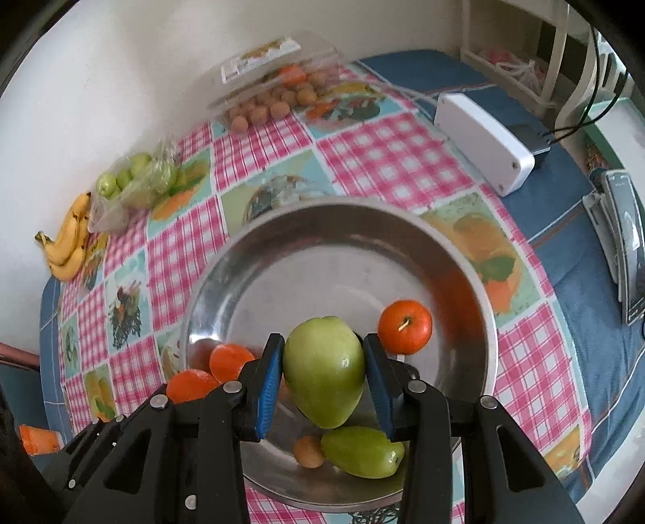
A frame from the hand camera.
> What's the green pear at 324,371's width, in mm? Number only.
35
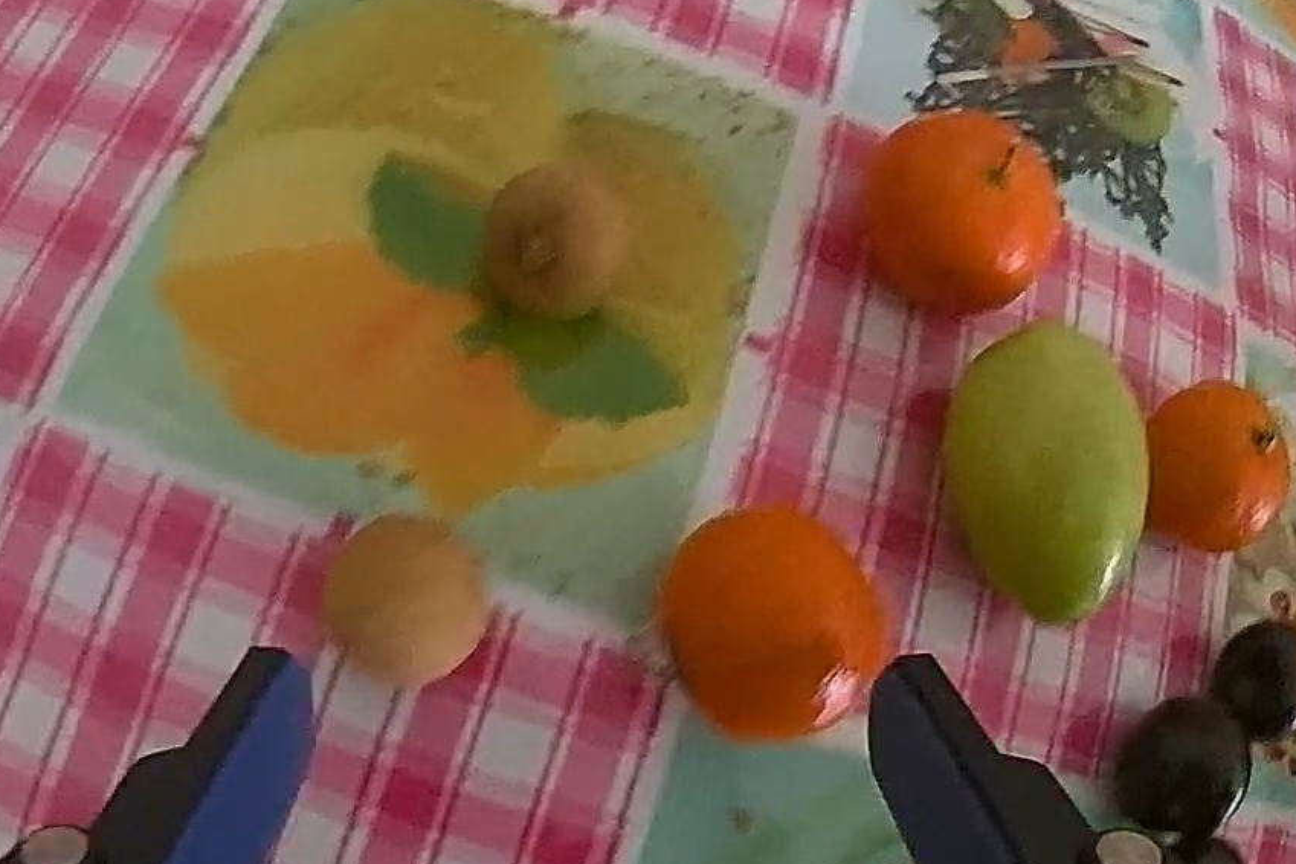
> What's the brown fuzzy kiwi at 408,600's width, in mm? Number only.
25
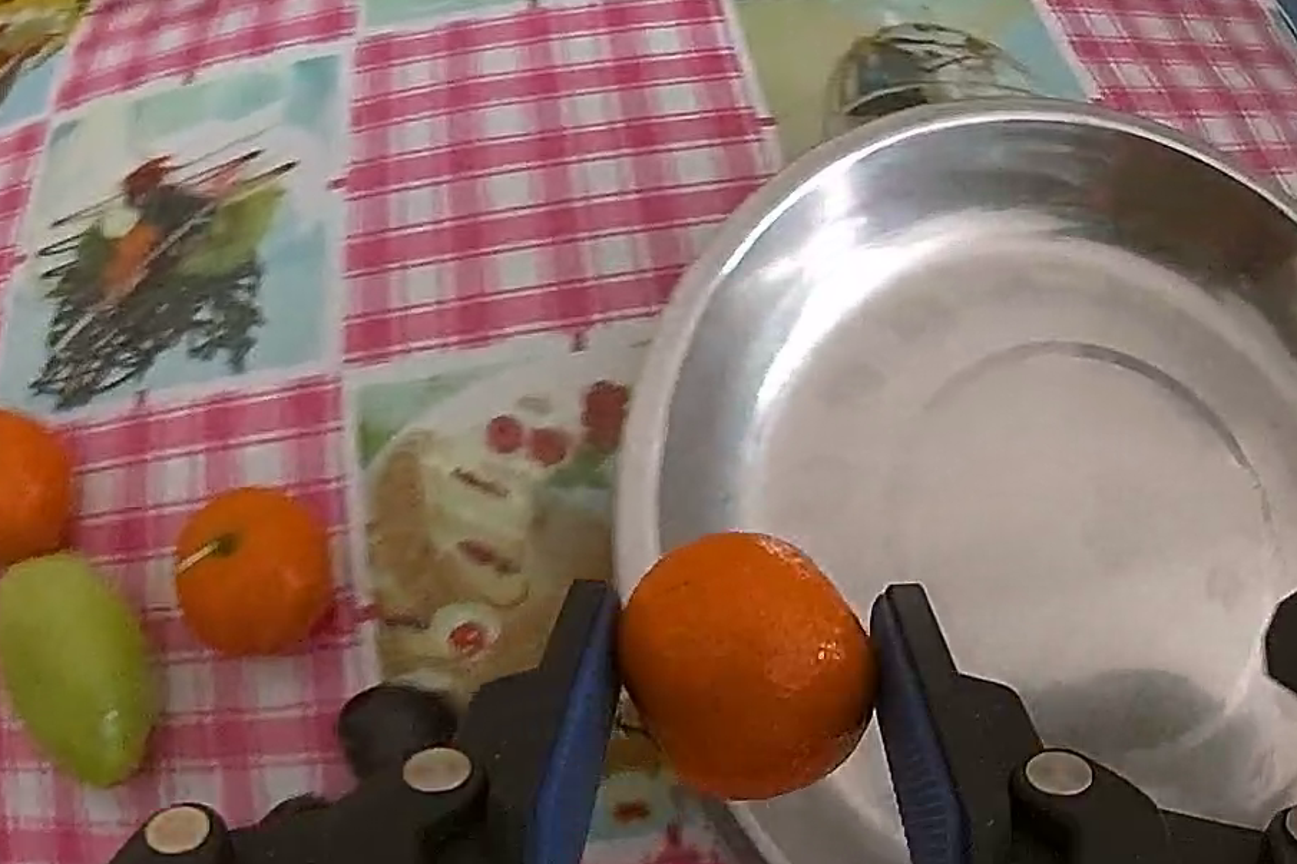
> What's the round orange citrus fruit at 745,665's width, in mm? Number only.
29
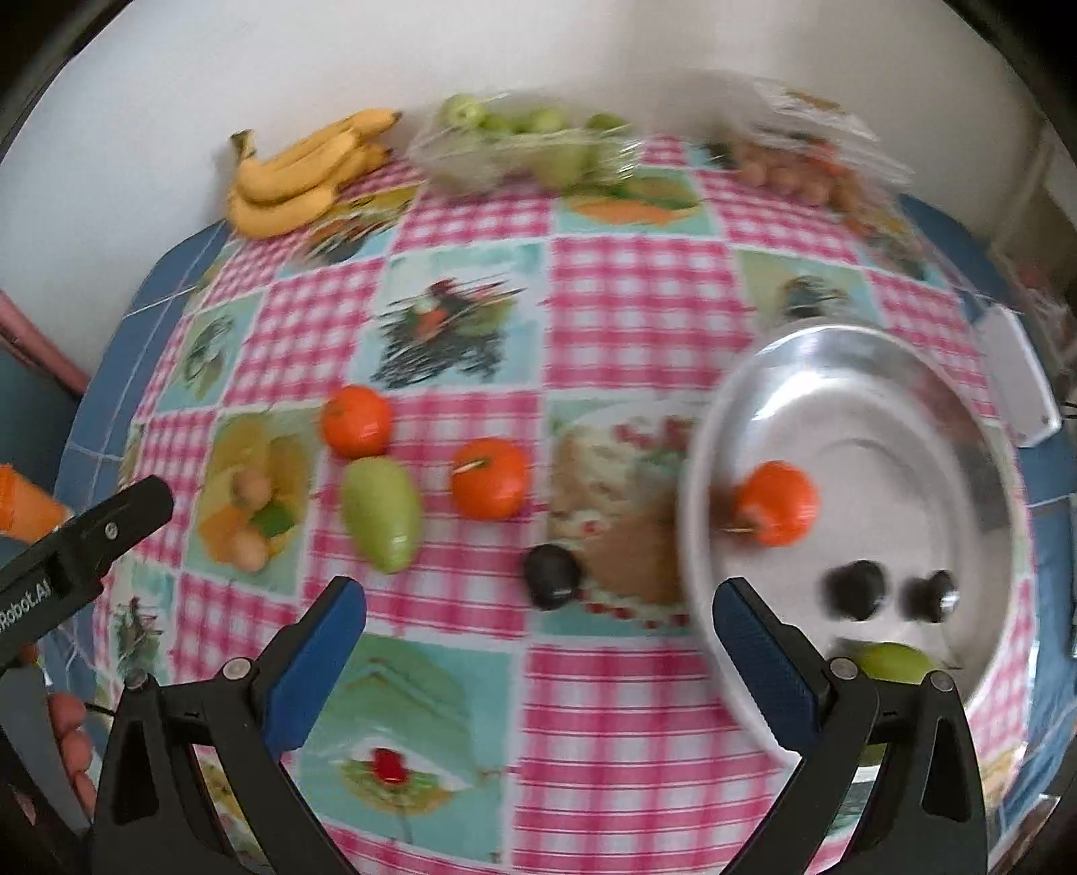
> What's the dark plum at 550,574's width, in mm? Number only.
23
